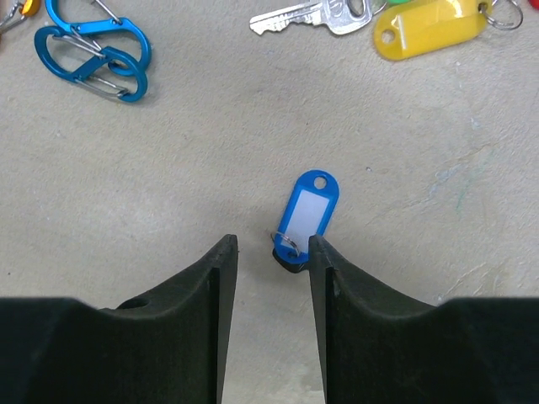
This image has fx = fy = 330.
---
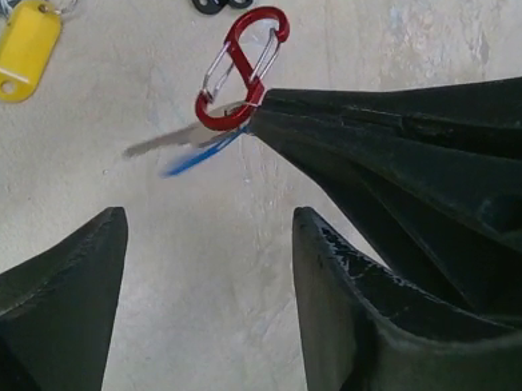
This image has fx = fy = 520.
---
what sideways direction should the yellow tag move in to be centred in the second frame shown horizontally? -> right
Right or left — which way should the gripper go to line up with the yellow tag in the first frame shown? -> right
